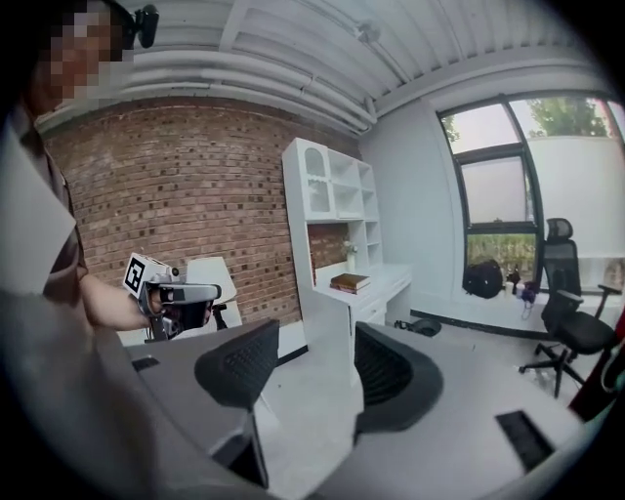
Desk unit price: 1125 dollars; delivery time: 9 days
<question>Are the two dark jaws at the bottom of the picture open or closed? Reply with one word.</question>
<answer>Open</answer>
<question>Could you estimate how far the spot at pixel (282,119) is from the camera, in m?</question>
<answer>Around 1.21 m.</answer>
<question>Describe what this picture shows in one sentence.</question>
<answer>A person holding a hand-held device stands in a bright room with a white desk and shelf unit, a black office chair, and large windows, seen past two dark gripper jaws.</answer>
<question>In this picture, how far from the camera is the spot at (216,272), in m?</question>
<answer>Around 0.51 m.</answer>
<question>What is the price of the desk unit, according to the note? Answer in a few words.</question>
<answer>1125 dollars</answer>
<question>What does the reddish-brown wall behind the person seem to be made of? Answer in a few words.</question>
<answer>It looks like brick.</answer>
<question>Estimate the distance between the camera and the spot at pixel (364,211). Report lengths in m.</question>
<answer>Around 1.56 m.</answer>
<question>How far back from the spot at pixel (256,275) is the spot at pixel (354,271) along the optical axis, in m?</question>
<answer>Around 0.37 m.</answer>
